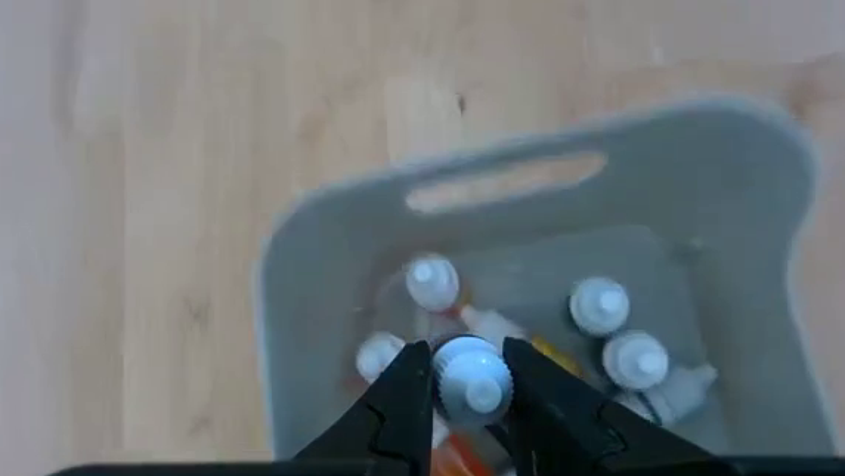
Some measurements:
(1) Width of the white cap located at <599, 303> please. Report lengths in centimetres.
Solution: 2.0cm
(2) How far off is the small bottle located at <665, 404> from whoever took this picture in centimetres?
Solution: 15.9cm
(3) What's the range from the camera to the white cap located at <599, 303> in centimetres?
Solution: 16.7cm
